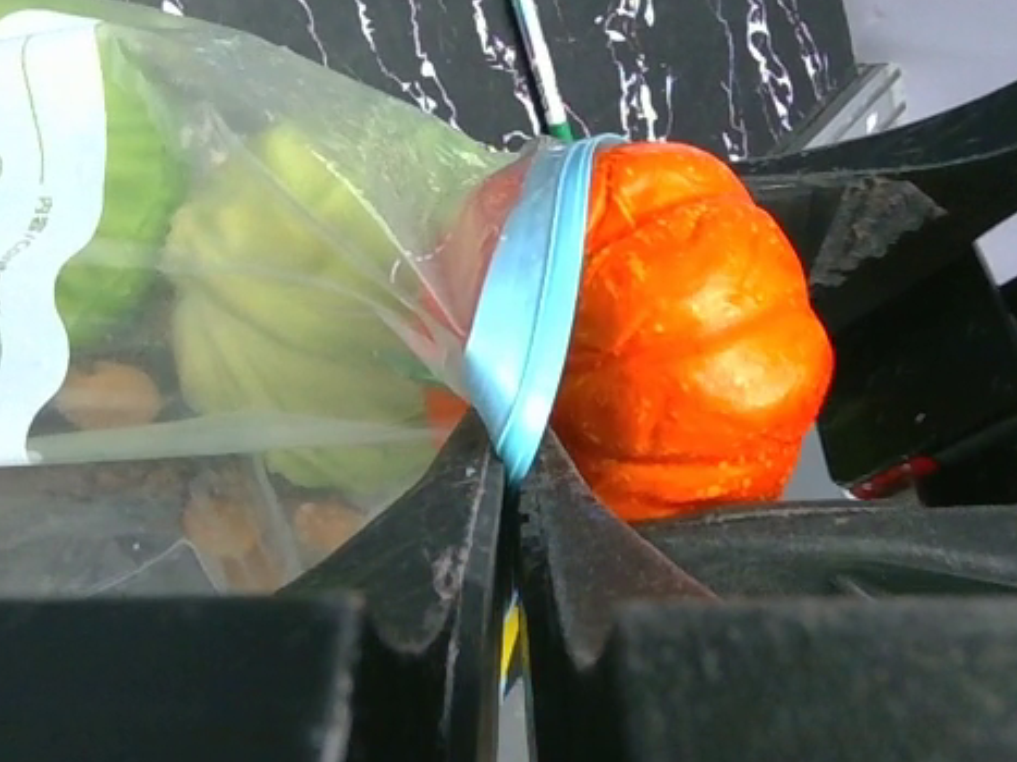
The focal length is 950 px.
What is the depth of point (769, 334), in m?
0.147
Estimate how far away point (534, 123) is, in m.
0.484
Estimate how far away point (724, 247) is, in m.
0.149
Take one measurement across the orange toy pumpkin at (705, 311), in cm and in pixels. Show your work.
Actual size ~ 6.1 cm
Endpoints: (671, 515), (730, 170)
Size in pixels = sqrt((730 - 671)**2 + (515 - 170)**2) = 350 px
